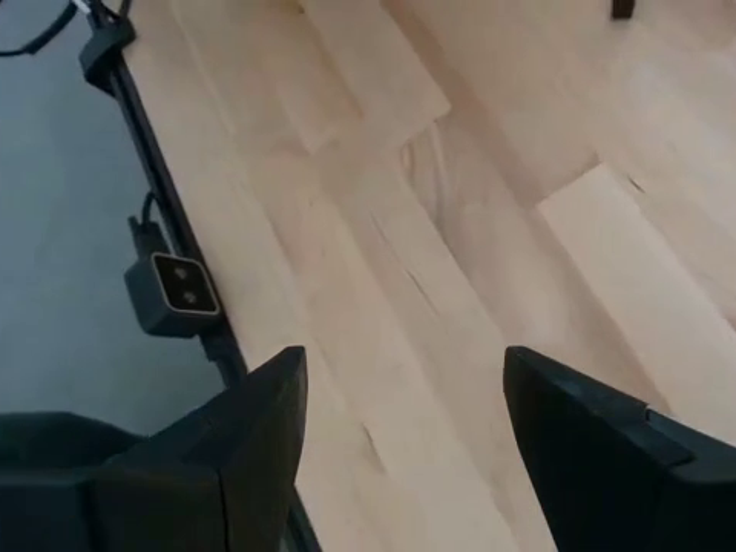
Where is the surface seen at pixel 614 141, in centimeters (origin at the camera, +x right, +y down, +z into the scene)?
(13.0, -7.1, 26.3)

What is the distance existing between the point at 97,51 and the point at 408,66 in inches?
11.26

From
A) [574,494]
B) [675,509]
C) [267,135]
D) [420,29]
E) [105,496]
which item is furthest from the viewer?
[267,135]

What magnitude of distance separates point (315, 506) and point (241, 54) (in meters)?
0.32

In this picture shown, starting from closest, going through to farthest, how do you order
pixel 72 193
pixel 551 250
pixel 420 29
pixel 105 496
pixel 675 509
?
pixel 105 496, pixel 675 509, pixel 551 250, pixel 420 29, pixel 72 193

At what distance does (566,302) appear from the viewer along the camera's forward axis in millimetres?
258

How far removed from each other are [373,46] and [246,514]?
1.052 ft

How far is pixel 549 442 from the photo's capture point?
8.6 cm

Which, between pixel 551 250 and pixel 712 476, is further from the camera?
pixel 551 250

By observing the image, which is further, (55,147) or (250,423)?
(55,147)

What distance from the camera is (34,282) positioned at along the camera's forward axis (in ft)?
5.40

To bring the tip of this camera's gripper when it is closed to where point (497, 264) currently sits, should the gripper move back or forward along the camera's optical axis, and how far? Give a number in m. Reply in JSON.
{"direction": "forward", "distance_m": 0.166}

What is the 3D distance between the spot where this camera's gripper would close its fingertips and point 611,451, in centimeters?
4.7

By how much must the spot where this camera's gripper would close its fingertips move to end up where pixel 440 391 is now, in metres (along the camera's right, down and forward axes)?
(0.030, 0.045, 0.165)

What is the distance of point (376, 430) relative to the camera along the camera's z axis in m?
0.28

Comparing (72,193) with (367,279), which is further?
(72,193)

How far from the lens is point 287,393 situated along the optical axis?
8.4 cm

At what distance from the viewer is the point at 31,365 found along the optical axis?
5.202 feet

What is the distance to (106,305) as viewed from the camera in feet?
4.95

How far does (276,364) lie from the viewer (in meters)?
0.10

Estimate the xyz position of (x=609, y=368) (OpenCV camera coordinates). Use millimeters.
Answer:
(119, 46, 245)

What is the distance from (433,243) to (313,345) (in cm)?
9.6

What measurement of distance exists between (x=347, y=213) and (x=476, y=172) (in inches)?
3.25

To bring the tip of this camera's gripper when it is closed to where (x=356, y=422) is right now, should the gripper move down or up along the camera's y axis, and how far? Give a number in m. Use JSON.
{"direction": "down", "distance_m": 0.066}

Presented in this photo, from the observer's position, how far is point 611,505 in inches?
2.75

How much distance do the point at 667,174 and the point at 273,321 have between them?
23.8 cm

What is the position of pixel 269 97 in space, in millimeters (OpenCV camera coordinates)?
(-70, -127, 355)
